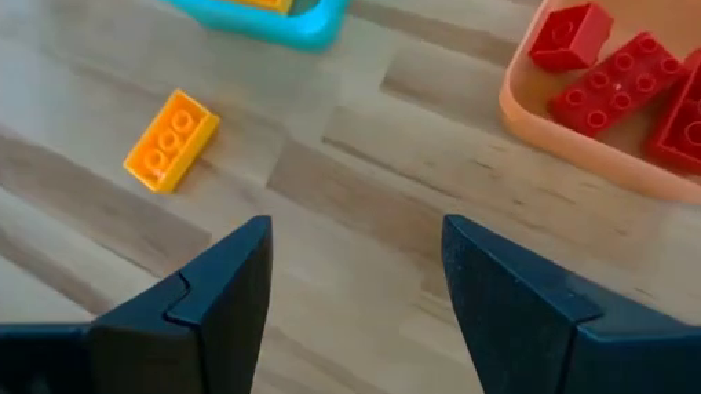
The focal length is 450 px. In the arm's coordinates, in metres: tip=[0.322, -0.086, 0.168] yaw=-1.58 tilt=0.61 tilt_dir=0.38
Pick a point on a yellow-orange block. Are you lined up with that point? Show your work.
Yellow-orange block: pixel (170, 138)
Where the gripper would land if it went straight down: (409, 242)
Error right in the picture ≈ -0.158 m
Error up in the picture ≈ 0.070 m
Picture right, in the arm's axes = (cos(yaw), sin(yaw)) = (cos(-1.58), sin(-1.58)) = (-0.009, -1.000)
Picture up, in the arm's axes = (-sin(yaw), cos(yaw)) = (1.000, -0.009)
Move = error right · picture right + error up · picture up = -0.158 · (-0.009, -1.000) + 0.070 · (1.000, -0.009) = (0.071, 0.157) m
Goal = tip + move = (0.322, -0.086) + (0.071, 0.157) = (0.393, 0.071) m
Distance to move = √(0.071² + 0.157²) = 0.172 m
Lined up (within 0.02 m)? 0.172 ≥ 0.02, so no
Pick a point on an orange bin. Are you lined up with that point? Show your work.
Orange bin: pixel (539, 98)
Where the gripper would land if it went straight down: (409, 242)
Error right in the picture ≈ 0.082 m
Error up in the picture ≈ 0.089 m
Picture right, in the arm's axes = (cos(yaw), sin(yaw)) = (cos(-1.58), sin(-1.58)) = (-0.009, -1.000)
Picture up, in the arm's axes = (-sin(yaw), cos(yaw)) = (1.000, -0.009)
Move = error right · picture right + error up · picture up = 0.082 · (-0.009, -1.000) + 0.089 · (1.000, -0.009) = (0.088, -0.083) m
Goal = tip + move = (0.322, -0.086) + (0.088, -0.083) = (0.410, -0.169) m
Distance to move = √(0.088² + (-0.083)²) = 0.121 m
Lined up (within 0.02 m)? 0.121 ≥ 0.02, so no
